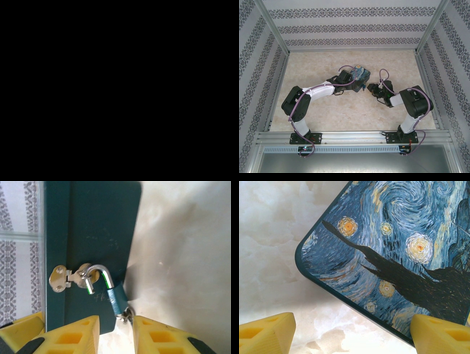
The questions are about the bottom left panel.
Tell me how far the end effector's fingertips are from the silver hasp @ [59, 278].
Straight-line range from the fingertips to the silver hasp @ [59, 278]: 55 millimeters.
